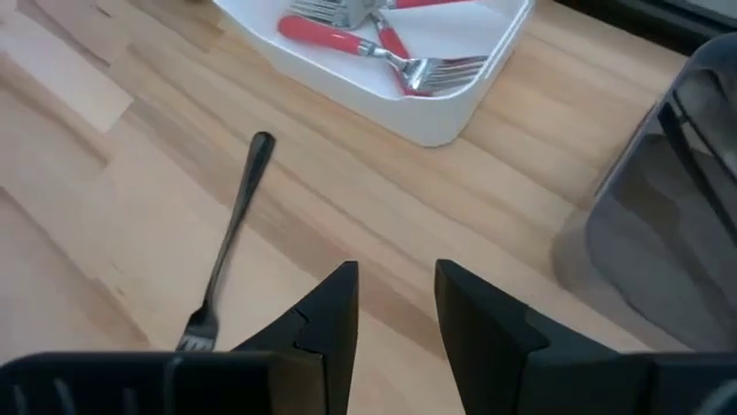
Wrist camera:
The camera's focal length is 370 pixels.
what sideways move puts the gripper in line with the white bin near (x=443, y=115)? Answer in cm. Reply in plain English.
Just about 3.5 cm right.
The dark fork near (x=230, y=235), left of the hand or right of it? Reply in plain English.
Left, judging by the image.
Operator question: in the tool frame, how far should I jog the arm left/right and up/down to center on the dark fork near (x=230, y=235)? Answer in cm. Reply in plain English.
Shift 11.2 cm left and 6.1 cm down.
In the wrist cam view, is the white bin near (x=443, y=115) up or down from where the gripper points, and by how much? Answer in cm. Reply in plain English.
Moving 3.0 cm up aligns it.
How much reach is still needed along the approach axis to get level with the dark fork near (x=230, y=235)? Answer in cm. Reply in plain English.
Close to 15.9 cm.
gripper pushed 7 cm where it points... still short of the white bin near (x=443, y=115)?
Yes.
